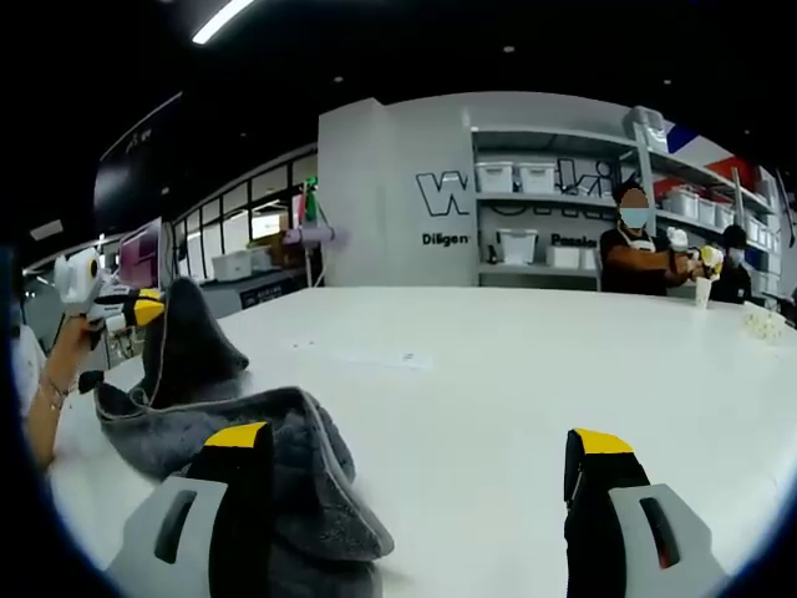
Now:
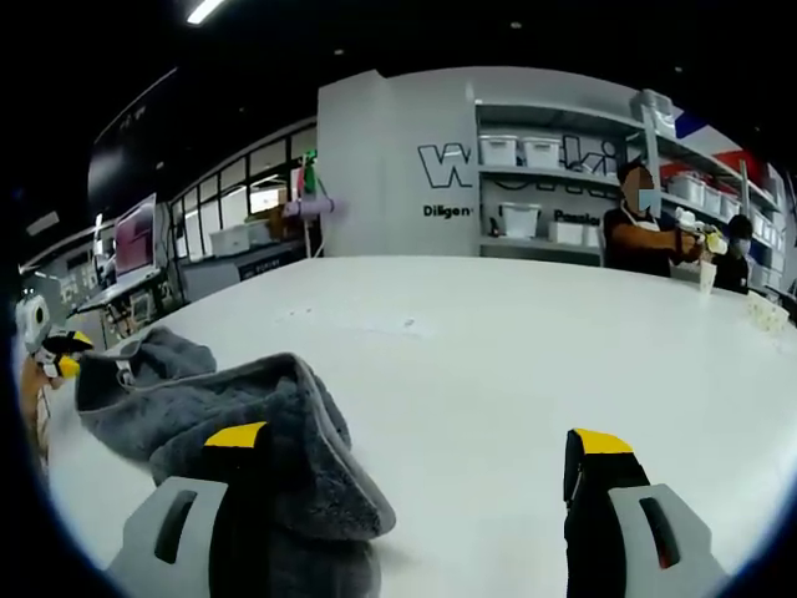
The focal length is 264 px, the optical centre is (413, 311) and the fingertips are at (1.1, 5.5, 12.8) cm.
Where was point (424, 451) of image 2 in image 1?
[422, 481]
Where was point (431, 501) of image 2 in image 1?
[429, 526]
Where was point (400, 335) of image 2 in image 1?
[400, 368]
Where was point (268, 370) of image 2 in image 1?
[276, 402]
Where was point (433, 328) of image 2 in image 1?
[433, 358]
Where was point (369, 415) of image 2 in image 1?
[372, 447]
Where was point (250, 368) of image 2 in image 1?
[259, 398]
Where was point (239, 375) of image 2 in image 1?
[249, 404]
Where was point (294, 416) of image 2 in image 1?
[302, 448]
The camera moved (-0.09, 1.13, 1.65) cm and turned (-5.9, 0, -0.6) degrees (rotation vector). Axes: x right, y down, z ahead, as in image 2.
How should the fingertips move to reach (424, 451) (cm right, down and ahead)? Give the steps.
Match in image 1: (422, 481)
Lens distortion: too large to triangulate
Depth ≈ 17.9 cm
Right of the camera ≈ 0.8 cm
Down from the camera ≈ 10.6 cm
From the fingertips = (right, down, depth) - fingertips = (0.8, 10.6, 17.9) - (1.1, 5.5, 12.8) = (-0.3, 5.1, 5.1) cm
Would the fingertips close on that exact spot? no
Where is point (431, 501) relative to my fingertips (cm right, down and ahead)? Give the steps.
Match in image 1: (429, 526)
Lens distortion: too large to triangulate
Depth ≈ 13.7 cm
Right of the camera ≈ 1.1 cm
Down from the camera ≈ 12.2 cm
From the fingertips = (right, down, depth) - fingertips = (1.1, 12.2, 13.7) - (1.1, 5.5, 12.8) = (0.0, 6.7, 0.9) cm
Would the fingertips close on that exact spot? no
